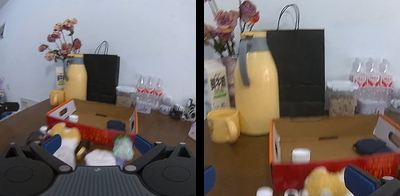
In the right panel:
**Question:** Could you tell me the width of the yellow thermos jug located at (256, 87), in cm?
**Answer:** 13.3 centimetres

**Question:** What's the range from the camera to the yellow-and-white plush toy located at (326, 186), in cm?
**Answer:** 30.1 centimetres

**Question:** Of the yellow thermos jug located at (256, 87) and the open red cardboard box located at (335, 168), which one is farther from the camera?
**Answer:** The yellow thermos jug

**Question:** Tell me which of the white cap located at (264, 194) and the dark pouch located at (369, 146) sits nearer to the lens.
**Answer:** The white cap

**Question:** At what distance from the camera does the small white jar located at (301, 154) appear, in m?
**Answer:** 0.443 metres

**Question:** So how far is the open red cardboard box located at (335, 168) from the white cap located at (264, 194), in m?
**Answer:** 0.136 metres

